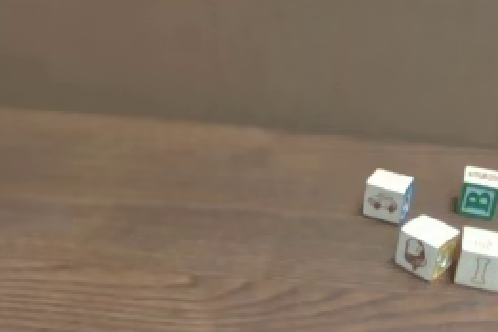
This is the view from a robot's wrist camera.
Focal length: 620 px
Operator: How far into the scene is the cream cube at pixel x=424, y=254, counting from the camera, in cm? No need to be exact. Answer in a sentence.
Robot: Seen from the camera, the cream cube at pixel x=424, y=254 lies at a depth of 42 centimeters.
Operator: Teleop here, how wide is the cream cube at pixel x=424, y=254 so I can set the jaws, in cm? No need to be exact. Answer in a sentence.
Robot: A gripper closing on the cream cube at pixel x=424, y=254 needs an opening of about 4 centimeters.
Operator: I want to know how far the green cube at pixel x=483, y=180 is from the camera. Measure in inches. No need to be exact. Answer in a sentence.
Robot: From where the picture was taken, the green cube at pixel x=483, y=180 is about 20 inches away.
